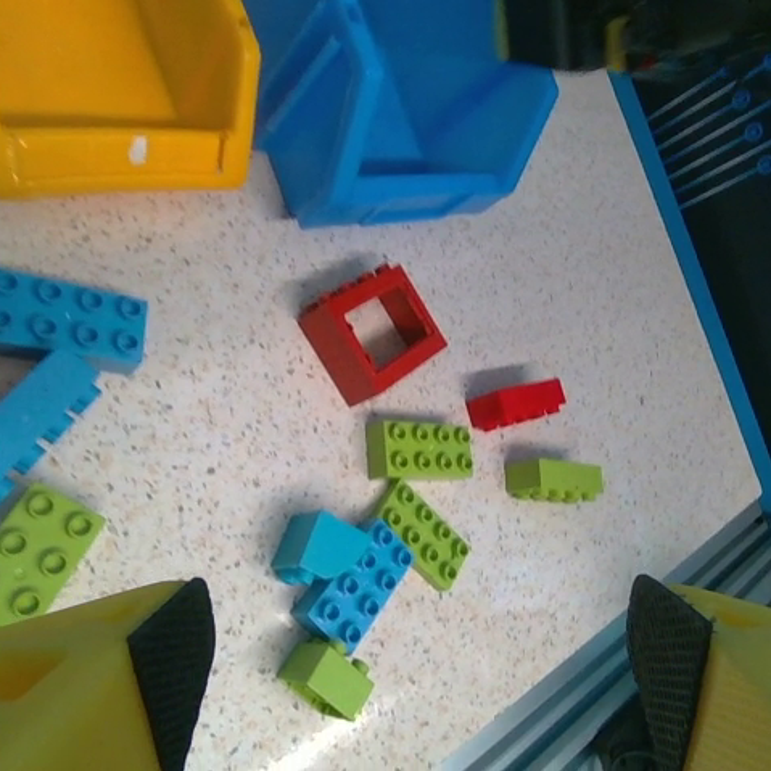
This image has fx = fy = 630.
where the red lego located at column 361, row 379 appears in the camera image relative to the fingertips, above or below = above
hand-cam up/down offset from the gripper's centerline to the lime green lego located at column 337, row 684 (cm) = 17.5 down
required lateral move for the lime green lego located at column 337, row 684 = left
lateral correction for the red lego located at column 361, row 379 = left
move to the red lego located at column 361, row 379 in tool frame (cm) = 3.4 left, then 7.8 down, then 23.6 forward
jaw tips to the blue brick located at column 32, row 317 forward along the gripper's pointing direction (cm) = 17.0
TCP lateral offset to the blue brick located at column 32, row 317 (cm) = 16.1 left
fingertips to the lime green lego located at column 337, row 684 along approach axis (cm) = 12.1
